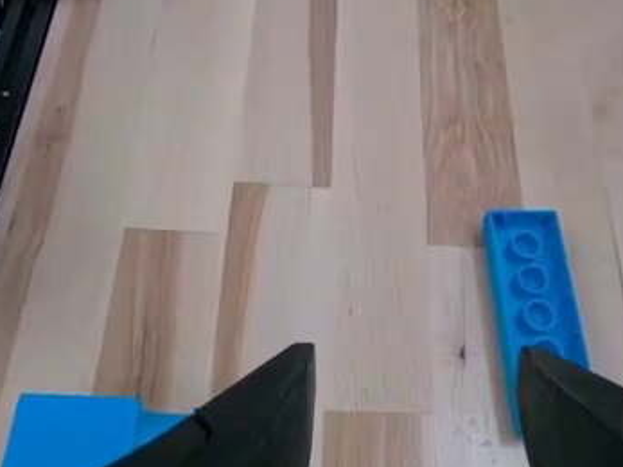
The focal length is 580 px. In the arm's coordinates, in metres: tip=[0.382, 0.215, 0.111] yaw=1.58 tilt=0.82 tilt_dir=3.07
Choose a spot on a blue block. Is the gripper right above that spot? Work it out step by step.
Blue block: at (532, 284)
Spot straight below the gripper: (362, 459)
Offset right in the picture: about 0.072 m
Offset up in the picture: about 0.072 m
Picture right, in the arm's axes = (cos(yaw), sin(yaw)) = (cos(1.58), sin(1.58)) = (-0.009, 1.000)
Picture up, in the arm's axes = (-sin(yaw), cos(yaw)) = (-1.000, -0.009)
Move = offset right * picture right + offset up * picture up = 0.072 * (-0.009, 1.000) + 0.072 * (-1.000, -0.009) = (-0.073, 0.071) m
Target = tip + move = (0.382, 0.215) + (-0.073, 0.071) = (0.309, 0.286) m
Distance to move = sqrt((-0.073)^2 + 0.071^2) = 0.102 m
Lined up (within 0.02 m)? 0.102 >= 0.02, so no
